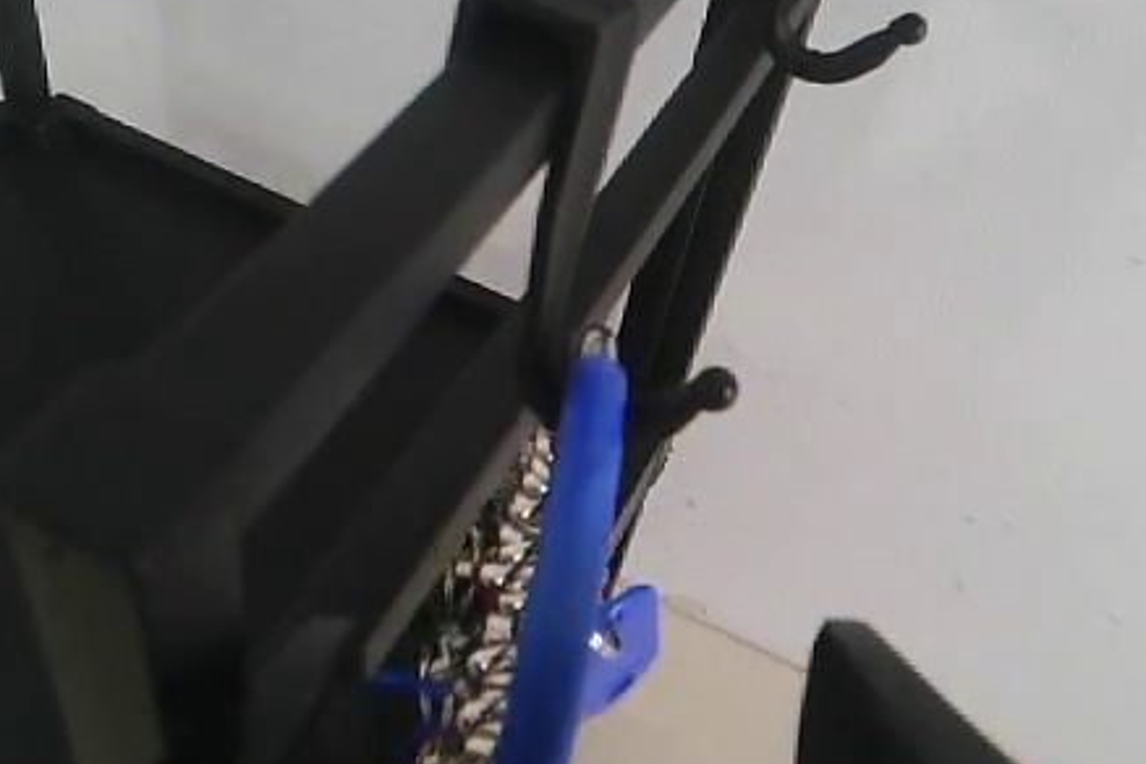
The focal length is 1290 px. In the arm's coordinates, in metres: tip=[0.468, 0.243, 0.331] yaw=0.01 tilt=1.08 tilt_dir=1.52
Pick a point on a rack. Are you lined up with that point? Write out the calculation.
Rack: at (150, 446)
Spot straight below the gripper: below the picture
Offset right in the picture ≈ -0.035 m
Offset up in the picture ≈ -0.004 m
Picture right, in the arm's axes = (cos(yaw), sin(yaw)) = (cos(0.01), sin(0.01)) = (1.000, 0.010)
Picture up, in the arm's axes = (-sin(yaw), cos(yaw)) = (-0.010, 1.000)
Move = offset right × picture right + offset up × picture up = -0.035 × (1.000, 0.010) + (-0.004) × (-0.010, 1.000) = (-0.035, -0.004) m
Target = tip + move = (0.468, 0.243) + (-0.035, -0.004) = (0.433, 0.239) m
Length of the move = √((-0.035)² + (-0.004)²) = 0.035 m
Lined up (within 0.02 m)? 0.035 ≥ 0.02, so no
